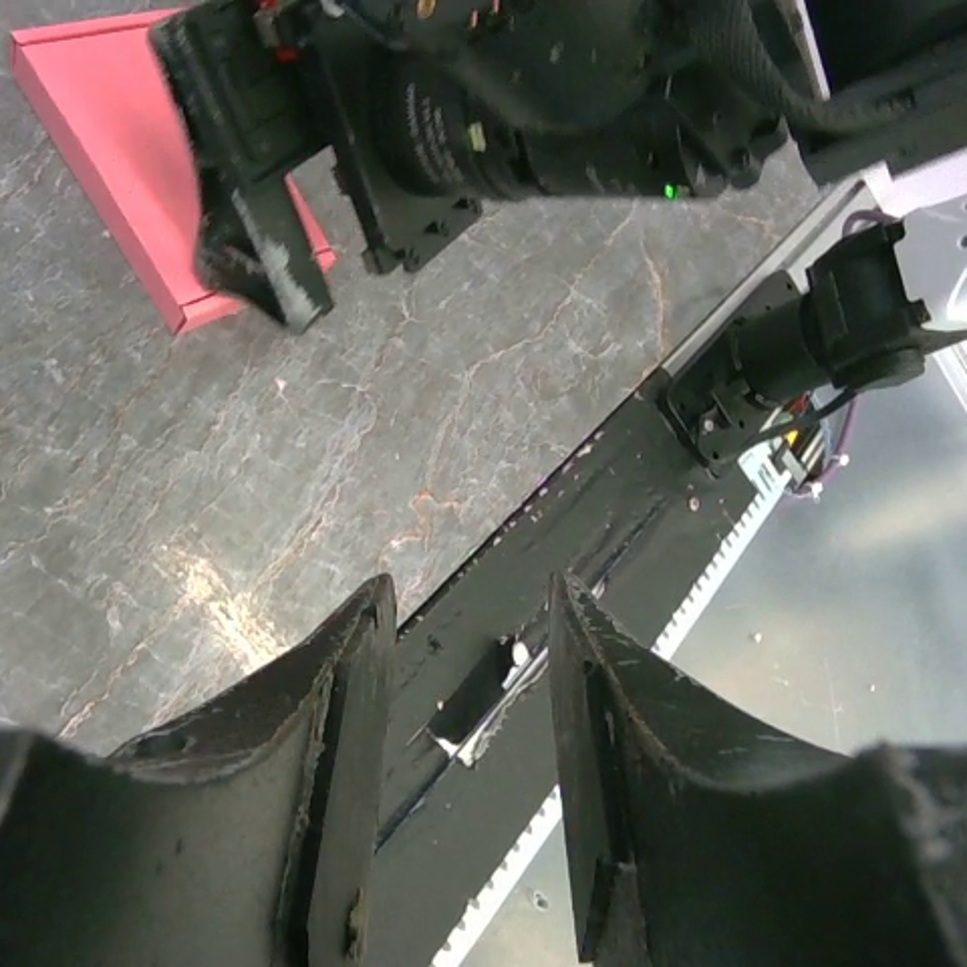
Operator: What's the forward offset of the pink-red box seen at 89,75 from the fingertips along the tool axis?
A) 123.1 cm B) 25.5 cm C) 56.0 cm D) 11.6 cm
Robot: B
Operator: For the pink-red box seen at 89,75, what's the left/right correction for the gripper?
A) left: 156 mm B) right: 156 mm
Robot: A
